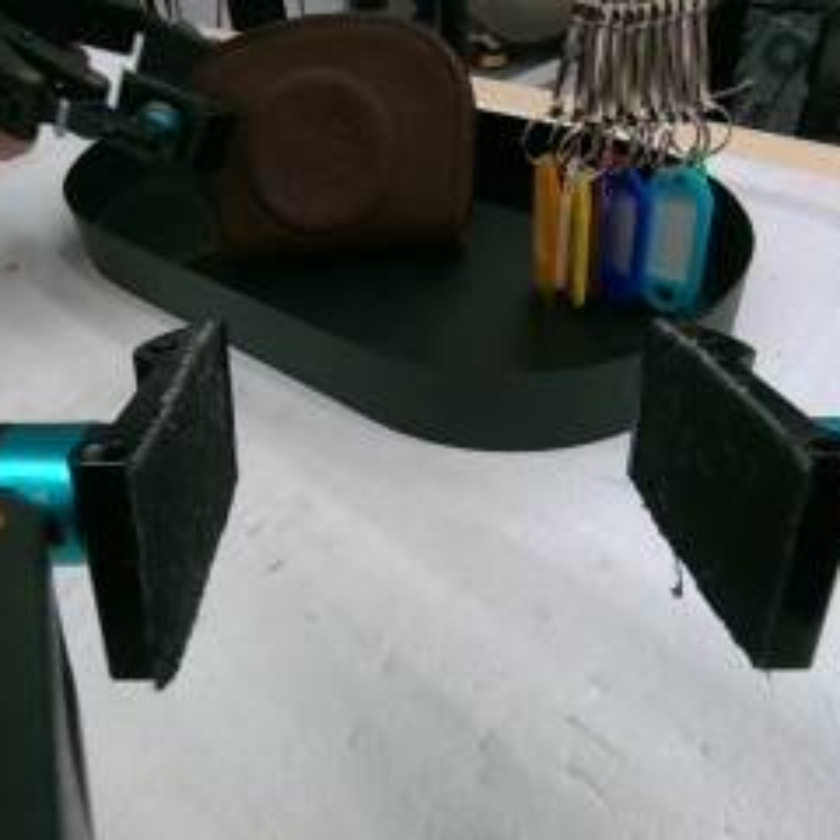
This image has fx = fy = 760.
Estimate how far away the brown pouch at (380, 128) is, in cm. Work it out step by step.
Real span: about 8.9 cm
Edges: (234, 141), (474, 121)
Apparent span = sqrt((474 - 234)^2 + (141 - 121)^2) = 241 px
Distance from the camera = focal length * real span / apparent span = 760 * 8.9 / 241 = 28.1 cm
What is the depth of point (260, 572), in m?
0.20
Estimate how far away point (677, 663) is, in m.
0.17
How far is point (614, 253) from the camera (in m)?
0.25
